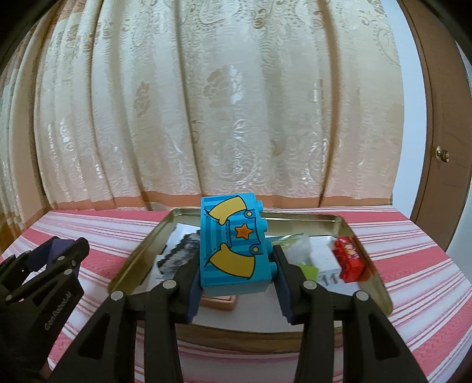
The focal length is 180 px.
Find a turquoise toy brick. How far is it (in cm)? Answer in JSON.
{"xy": [231, 244], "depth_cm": 10.2}
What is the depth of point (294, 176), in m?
0.38
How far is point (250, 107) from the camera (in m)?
0.30
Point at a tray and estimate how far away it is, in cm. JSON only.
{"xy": [298, 214], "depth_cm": 28.2}
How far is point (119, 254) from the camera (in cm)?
25.8
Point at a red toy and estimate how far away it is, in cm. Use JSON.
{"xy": [350, 259], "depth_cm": 18.7}
